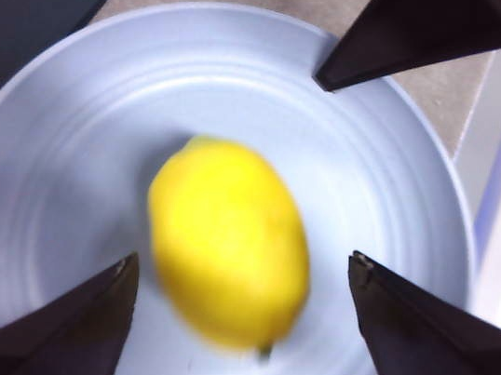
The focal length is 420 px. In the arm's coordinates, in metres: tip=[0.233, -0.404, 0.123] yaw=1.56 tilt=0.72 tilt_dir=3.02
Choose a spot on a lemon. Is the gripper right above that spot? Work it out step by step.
Lemon: at (227, 241)
Where the gripper would land: (238, 276)
Error right in the picture: about -0.004 m
Error up in the picture: about 0.013 m
Picture right, in the arm's axes = (cos(yaw), sin(yaw)) = (cos(1.56), sin(1.56)) = (0.011, 1.000)
Picture up, in the arm's axes = (-sin(yaw), cos(yaw)) = (-1.000, 0.011)
Move = error right * picture right + error up * picture up = -0.004 * (0.011, 1.000) + 0.013 * (-1.000, 0.011) = (-0.013, -0.004) m
Goal = tip + move = (0.233, -0.404) + (-0.013, -0.004) = (0.220, -0.408) m
Distance to move = sqrt((-0.013)^2 + (-0.004)^2) = 0.014 m
Lined up (within 0.02 m)? 0.014 < 0.02, so yes
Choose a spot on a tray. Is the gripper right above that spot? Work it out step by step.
Tray: at (6, 22)
Where the gripper would land: (238, 276)
Error right in the picture: about -0.135 m
Error up in the picture: about 0.158 m
Picture right, in the arm's axes = (cos(yaw), sin(yaw)) = (cos(1.56), sin(1.56)) = (0.011, 1.000)
Picture up, in the arm's axes = (-sin(yaw), cos(yaw)) = (-1.000, 0.011)
Move = error right * picture right + error up * picture up = -0.135 * (0.011, 1.000) + 0.158 * (-1.000, 0.011) = (-0.159, -0.133) m
Goal = tip + move = (0.233, -0.404) + (-0.159, -0.133) = (0.074, -0.537) m
Distance to move = sqrt((-0.159)^2 + (-0.133)^2) = 0.207 m
Lined up (within 0.02 m)? 0.207 >= 0.02, so no
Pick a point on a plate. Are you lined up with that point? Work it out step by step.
Plate: at (53, 163)
Where the gripper would land: (238, 276)
Error right in the picture: about -0.086 m
Error up in the picture: about 0.058 m
Picture right, in the arm's axes = (cos(yaw), sin(yaw)) = (cos(1.56), sin(1.56)) = (0.011, 1.000)
Picture up, in the arm's axes = (-sin(yaw), cos(yaw)) = (-1.000, 0.011)
Move = error right * picture right + error up * picture up = -0.086 * (0.011, 1.000) + 0.058 * (-1.000, 0.011) = (-0.059, -0.085) m
Goal = tip + move = (0.233, -0.404) + (-0.059, -0.085) = (0.174, -0.489) m
Distance to move = sqrt((-0.059)^2 + (-0.085)^2) = 0.103 m
Lined up (within 0.02 m)? 0.103 >= 0.02, so no
